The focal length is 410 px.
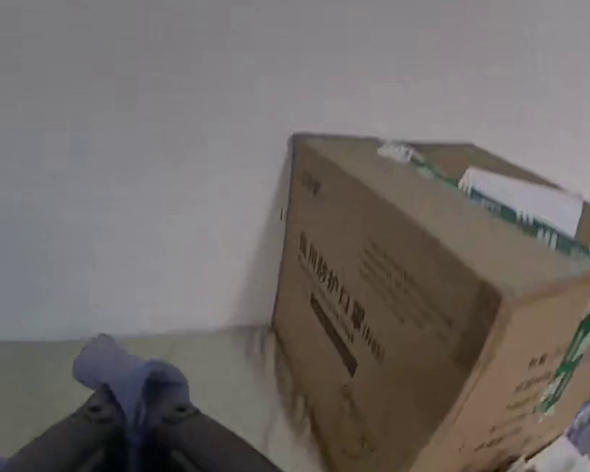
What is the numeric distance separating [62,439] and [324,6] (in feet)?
2.93

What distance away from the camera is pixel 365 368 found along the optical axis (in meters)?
0.66

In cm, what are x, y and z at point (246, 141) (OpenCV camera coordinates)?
(-9.7, -19.8, 85.6)

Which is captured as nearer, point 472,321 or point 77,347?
point 472,321

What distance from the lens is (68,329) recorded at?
0.88 meters

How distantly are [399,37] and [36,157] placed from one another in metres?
0.84

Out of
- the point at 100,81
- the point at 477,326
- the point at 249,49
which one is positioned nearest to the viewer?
the point at 477,326

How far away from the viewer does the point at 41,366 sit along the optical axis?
782 millimetres

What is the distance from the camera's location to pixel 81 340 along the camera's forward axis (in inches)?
35.39

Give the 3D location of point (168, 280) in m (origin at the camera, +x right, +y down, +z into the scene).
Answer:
(-0.291, 0.106, 0.929)

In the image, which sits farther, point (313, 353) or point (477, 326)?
point (313, 353)

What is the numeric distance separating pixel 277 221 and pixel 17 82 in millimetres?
642

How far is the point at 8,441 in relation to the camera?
1.921ft

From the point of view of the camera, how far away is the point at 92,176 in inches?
29.71

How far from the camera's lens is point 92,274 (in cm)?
84.7

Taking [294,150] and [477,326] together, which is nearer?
[477,326]

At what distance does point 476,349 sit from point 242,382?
1.897 feet

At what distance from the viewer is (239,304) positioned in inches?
40.83

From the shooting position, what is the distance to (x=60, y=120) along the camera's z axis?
67.9 cm

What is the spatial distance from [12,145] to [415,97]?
3.006 ft

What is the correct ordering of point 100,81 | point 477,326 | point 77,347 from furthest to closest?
1. point 77,347
2. point 100,81
3. point 477,326

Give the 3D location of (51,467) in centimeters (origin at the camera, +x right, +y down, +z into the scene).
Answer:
(-4.2, 4.6, 6.1)

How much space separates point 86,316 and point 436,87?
1.03m
